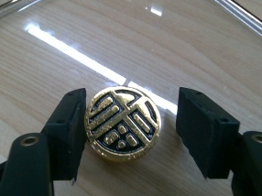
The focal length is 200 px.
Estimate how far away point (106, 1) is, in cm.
15.5
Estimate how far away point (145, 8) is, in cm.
15.2
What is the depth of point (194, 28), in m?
0.14
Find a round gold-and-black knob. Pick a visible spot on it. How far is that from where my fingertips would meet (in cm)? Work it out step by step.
Where the fingertips would meet: pixel (131, 100), depth ≈ 11.2 cm
Round gold-and-black knob: pixel (123, 121), depth ≈ 8.7 cm
Ahead = object depth - fingertip depth = 8.7 - 11.2 = -2.5 cm
Right of the fingertips ≈ -0.5 cm
Down from the fingertips ≈ 0.8 cm
Straight-line distance = sqrt(ahead^2 + right^2 + down^2) = sqrt((-2.5)^2 + (-0.5)^2 + 0.8^2) = 2.7 cm
